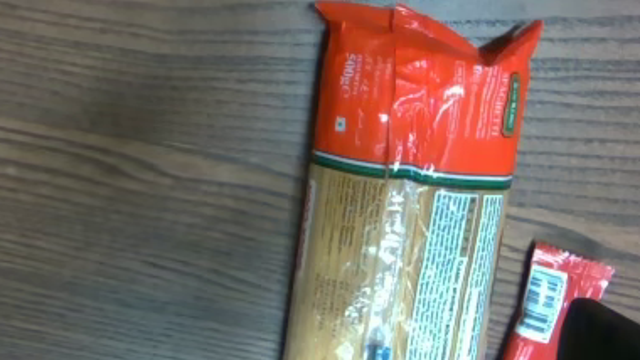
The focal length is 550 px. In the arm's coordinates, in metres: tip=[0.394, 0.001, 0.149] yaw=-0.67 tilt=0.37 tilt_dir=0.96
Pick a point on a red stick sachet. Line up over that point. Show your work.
Red stick sachet: at (570, 278)
Spot straight below the gripper: (270, 180)
Error right in the image ≈ 0.134 m
Error up in the image ≈ -0.042 m
Image right, in the arm's axes = (cos(yaw), sin(yaw)) = (cos(-0.67), sin(-0.67)) = (0.784, -0.621)
Image up, in the arm's axes = (-sin(yaw), cos(yaw)) = (0.621, 0.784)
Move = error right × image right + error up × image up = 0.134 × (0.784, -0.621) + (-0.042) × (0.621, 0.784) = (0.079, -0.116) m
Goal = tip + move = (0.394, 0.001) + (0.079, -0.116) = (0.473, -0.115) m
Length of the move = √(0.079² + (-0.116)²) = 0.140 m
Lined up to begin with (within 0.02 m)? 0.140 ≥ 0.02, so no
